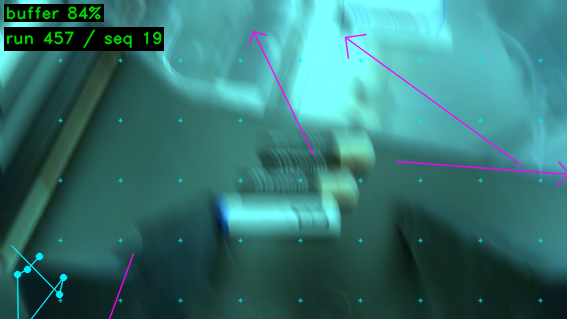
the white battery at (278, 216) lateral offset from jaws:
Left 1.3 cm
